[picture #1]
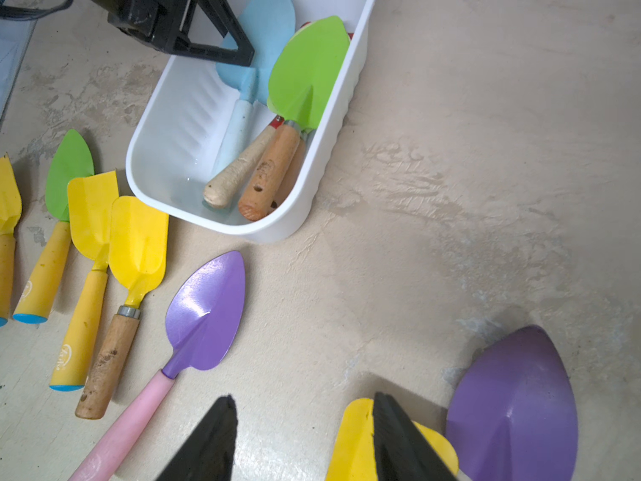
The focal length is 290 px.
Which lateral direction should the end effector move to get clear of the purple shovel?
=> right
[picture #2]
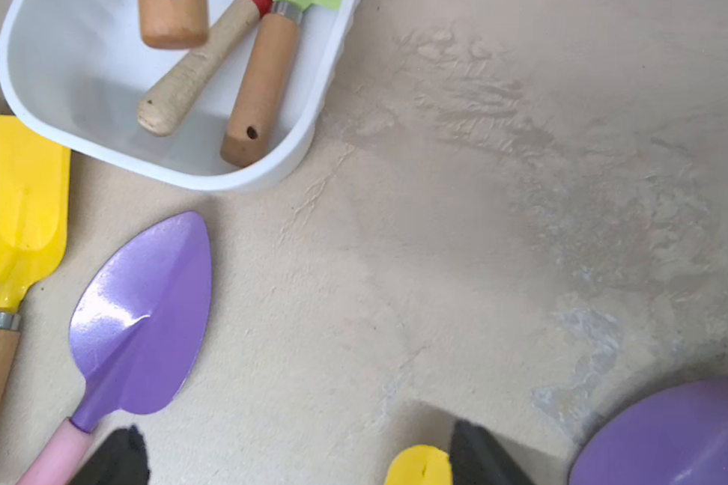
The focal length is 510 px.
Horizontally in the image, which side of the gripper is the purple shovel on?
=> right
